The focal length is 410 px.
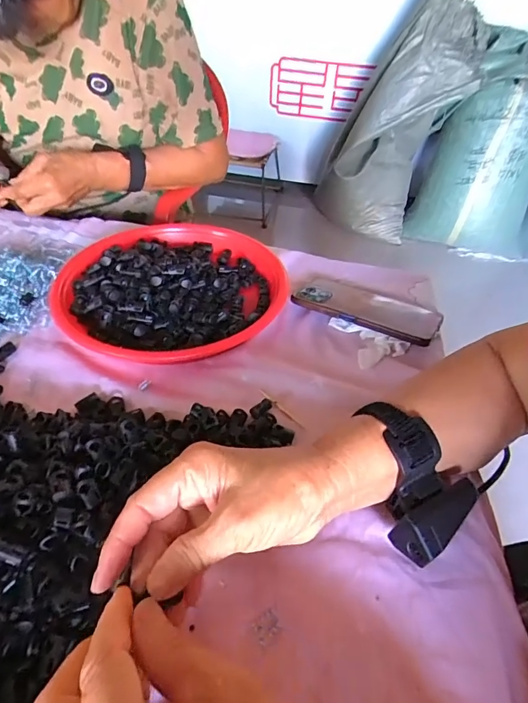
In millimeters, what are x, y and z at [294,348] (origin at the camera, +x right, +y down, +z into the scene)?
(32, -4, 428)

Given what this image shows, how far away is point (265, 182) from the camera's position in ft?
6.343

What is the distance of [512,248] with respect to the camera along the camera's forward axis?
152.4 cm

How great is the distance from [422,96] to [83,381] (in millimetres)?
1398

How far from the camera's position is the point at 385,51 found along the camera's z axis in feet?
4.356

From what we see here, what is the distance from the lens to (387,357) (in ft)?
1.392

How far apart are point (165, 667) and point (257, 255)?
17.12 inches

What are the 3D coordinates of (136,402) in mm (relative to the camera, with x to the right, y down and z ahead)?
(-114, 46, 376)

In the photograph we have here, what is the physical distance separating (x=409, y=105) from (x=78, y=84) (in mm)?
1087

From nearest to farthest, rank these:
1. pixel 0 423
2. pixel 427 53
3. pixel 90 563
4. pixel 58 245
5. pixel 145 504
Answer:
pixel 145 504 < pixel 90 563 < pixel 0 423 < pixel 58 245 < pixel 427 53

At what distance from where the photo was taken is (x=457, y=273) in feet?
5.189

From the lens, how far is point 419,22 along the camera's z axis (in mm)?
1242

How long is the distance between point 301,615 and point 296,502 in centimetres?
8.7

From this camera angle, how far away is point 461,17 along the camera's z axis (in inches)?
50.25

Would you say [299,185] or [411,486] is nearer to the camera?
[411,486]

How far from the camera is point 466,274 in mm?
1582

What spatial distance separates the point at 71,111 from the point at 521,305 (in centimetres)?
163.0

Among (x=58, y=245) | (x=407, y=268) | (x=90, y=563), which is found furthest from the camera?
(x=407, y=268)

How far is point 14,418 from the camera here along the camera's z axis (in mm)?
354

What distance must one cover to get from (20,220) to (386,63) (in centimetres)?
126.6

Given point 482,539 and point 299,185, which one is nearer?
point 482,539

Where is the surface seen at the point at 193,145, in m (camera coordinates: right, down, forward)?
(-0.116, -0.341, 0.680)

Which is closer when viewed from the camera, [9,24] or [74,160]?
[9,24]
